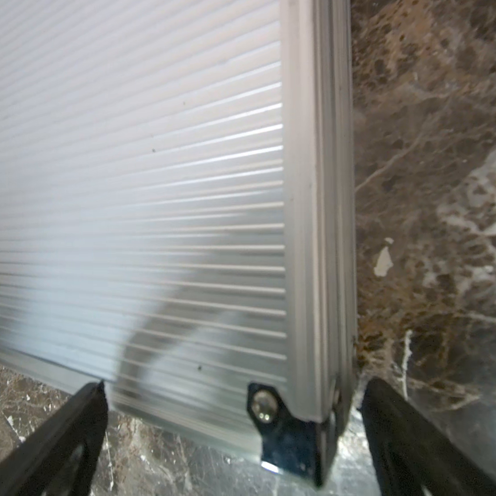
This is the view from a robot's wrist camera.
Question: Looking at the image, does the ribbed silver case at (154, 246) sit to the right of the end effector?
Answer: no

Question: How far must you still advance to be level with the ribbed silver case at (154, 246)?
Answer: 0.8 inches forward.

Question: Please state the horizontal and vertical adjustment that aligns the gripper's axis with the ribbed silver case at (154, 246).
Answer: 1.0 inches left, 1.6 inches up.

